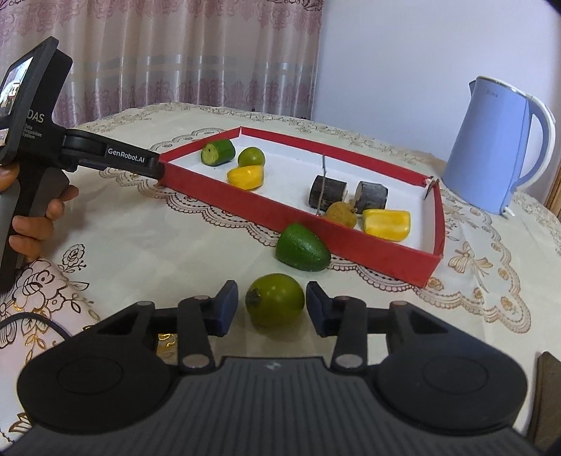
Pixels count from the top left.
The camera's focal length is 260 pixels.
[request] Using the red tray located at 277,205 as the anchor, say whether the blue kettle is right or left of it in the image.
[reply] right
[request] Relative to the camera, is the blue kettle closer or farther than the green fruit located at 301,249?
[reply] farther
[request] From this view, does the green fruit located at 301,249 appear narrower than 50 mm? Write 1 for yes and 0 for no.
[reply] 1
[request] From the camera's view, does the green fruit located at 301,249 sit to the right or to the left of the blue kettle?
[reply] left
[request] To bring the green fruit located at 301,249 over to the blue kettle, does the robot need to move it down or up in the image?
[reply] up
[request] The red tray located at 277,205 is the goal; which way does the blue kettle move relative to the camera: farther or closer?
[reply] closer
